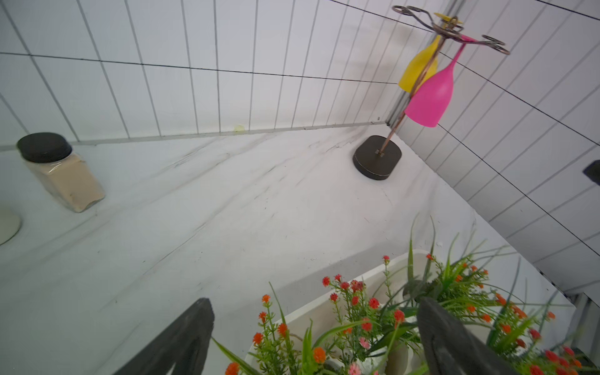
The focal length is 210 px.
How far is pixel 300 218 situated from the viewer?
1.390 ft

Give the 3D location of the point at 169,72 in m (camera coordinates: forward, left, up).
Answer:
(0.415, 0.279, 0.215)

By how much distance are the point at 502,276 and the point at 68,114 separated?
93.9 cm

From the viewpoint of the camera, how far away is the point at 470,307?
240mm

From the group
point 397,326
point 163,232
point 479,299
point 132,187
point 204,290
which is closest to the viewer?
point 397,326

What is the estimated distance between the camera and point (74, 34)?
0.33 m

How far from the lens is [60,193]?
285 mm

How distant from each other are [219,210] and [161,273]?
0.12 meters

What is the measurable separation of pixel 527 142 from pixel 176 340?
80.4cm

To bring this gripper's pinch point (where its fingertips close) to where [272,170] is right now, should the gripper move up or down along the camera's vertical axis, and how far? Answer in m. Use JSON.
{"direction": "up", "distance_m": 0.088}

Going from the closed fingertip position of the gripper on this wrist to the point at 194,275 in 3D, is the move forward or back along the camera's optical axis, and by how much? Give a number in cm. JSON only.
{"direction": "forward", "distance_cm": 21.0}

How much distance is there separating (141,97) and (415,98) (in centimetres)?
59.4

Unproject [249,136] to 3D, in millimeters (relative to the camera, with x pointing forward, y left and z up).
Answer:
(540, 155, 124)

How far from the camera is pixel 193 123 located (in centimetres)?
50.3

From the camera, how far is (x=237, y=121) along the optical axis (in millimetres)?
556

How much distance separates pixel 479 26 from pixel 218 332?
91.9 cm

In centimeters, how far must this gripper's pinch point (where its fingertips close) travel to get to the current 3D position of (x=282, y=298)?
25.2

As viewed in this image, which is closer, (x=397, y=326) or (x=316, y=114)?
(x=397, y=326)

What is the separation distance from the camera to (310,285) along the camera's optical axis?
13.58 inches

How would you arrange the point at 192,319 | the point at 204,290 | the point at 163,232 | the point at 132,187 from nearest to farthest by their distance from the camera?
the point at 192,319 → the point at 204,290 → the point at 163,232 → the point at 132,187

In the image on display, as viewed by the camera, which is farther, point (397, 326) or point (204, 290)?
point (204, 290)

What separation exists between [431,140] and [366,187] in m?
0.39

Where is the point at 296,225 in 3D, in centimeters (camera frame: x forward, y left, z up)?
(41.0, 2.7, -6.8)

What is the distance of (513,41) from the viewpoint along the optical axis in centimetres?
55.1

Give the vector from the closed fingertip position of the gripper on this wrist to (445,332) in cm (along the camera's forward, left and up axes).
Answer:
(-2.6, -4.4, 0.6)

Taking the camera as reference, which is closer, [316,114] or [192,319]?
[192,319]

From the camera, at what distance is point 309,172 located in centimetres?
51.9
